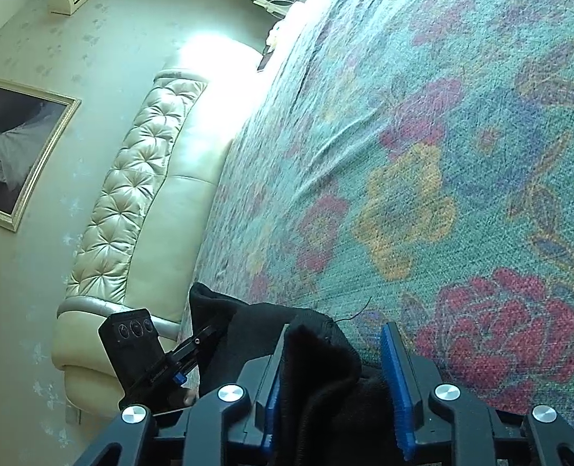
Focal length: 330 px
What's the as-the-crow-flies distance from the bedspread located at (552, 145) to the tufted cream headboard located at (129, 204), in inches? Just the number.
60.2
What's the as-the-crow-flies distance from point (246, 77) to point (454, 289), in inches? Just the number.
72.8
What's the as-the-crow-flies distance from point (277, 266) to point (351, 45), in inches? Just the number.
10.4
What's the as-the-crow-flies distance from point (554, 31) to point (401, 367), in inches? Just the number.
5.8
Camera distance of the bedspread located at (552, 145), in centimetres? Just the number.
8.1
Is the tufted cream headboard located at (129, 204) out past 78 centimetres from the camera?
Yes.
